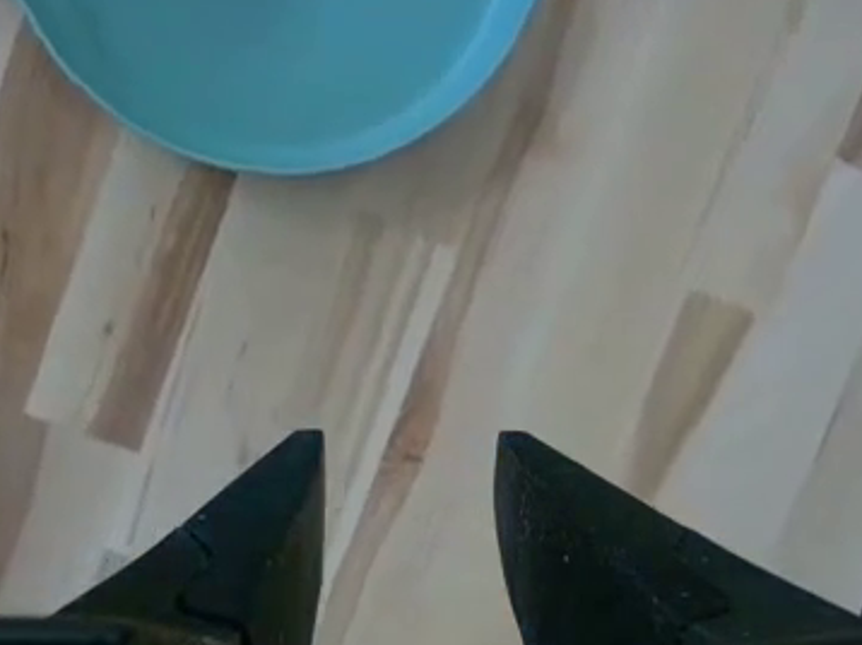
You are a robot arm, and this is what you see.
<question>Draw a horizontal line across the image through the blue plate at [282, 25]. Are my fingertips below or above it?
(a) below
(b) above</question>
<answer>(a) below</answer>
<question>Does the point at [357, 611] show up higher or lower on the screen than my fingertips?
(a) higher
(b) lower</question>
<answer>(b) lower</answer>
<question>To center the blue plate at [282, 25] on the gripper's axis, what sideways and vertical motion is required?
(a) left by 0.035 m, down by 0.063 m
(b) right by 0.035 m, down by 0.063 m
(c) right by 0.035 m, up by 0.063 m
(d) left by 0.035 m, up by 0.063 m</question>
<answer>(d) left by 0.035 m, up by 0.063 m</answer>
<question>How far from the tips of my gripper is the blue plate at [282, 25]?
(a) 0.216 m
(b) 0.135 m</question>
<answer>(a) 0.216 m</answer>
